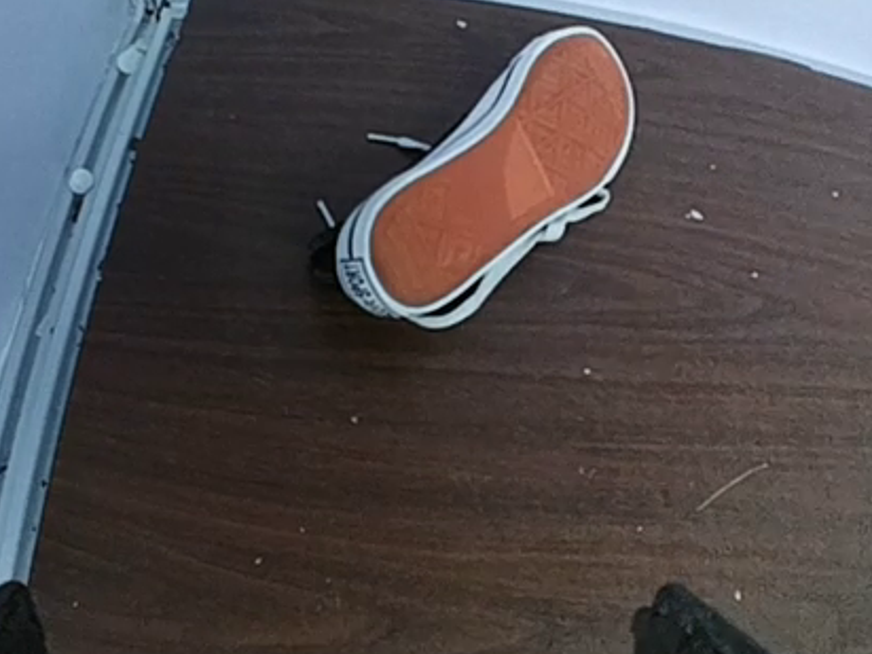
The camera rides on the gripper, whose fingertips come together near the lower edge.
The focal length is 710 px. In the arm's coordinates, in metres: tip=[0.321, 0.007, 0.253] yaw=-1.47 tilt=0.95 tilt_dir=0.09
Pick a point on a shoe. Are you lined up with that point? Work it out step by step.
Shoe: pixel (530, 161)
Where the gripper would land if lowered vertically: (329, 641)
Offset right in the picture ≈ 0.109 m
Offset up in the picture ≈ 0.240 m
Picture right, in the arm's axes = (cos(yaw), sin(yaw)) = (cos(-1.47), sin(-1.47)) = (0.101, -0.995)
Picture up, in the arm's axes = (-sin(yaw), cos(yaw)) = (0.995, 0.101)
Move = offset right × picture right + offset up × picture up = 0.109 × (0.101, -0.995) + 0.240 × (0.995, 0.101) = (0.250, -0.084) m
Goal = tip + move = (0.321, 0.007) + (0.250, -0.084) = (0.571, -0.077) m
Length of the move = √(0.250² + (-0.084)²) = 0.264 m
Lined up (within 0.02 m)? 0.264 ≥ 0.02, so no
